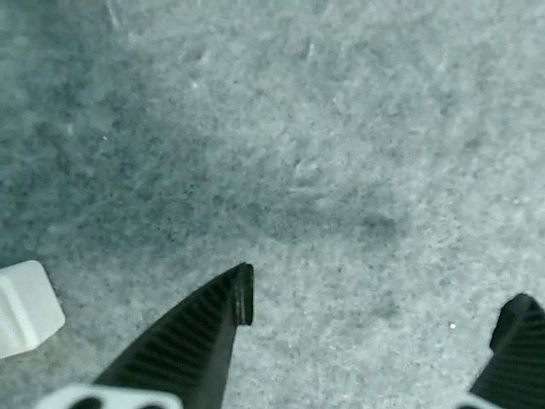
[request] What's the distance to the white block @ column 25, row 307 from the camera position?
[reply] Maybe 13.6 centimetres.
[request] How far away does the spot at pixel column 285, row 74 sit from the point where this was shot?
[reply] Close to 13.8 centimetres.
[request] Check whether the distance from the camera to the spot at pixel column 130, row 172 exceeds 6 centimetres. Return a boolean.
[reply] True
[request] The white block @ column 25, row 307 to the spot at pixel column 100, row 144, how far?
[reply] Roughly 6.3 centimetres.
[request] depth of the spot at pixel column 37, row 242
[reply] That's 14.8 centimetres.
